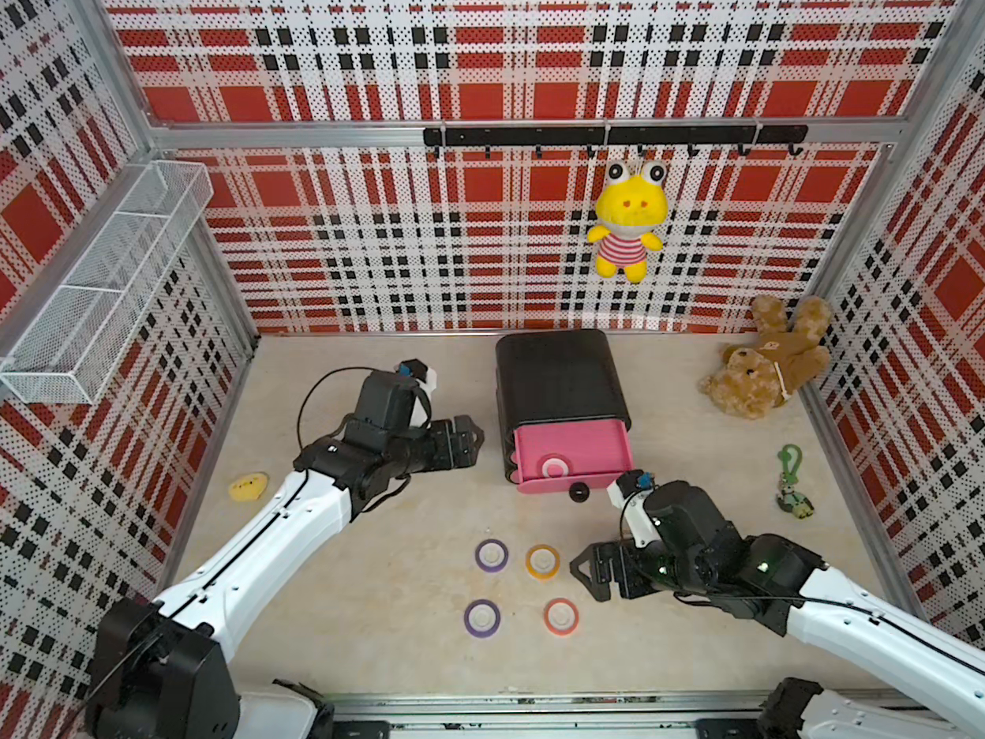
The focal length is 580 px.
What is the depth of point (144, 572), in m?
0.920
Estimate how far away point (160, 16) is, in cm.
80.3
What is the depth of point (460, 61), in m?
0.850
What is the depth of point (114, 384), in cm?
85.8
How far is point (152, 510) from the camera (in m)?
0.948
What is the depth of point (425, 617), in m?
0.865
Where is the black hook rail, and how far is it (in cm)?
(436, 139), 90.3 cm
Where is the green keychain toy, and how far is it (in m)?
(792, 453), 1.050 m
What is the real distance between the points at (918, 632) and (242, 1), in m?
1.056
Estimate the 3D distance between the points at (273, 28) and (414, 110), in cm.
21.9
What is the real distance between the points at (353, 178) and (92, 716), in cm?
83.7
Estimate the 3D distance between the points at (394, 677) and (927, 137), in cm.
115.0
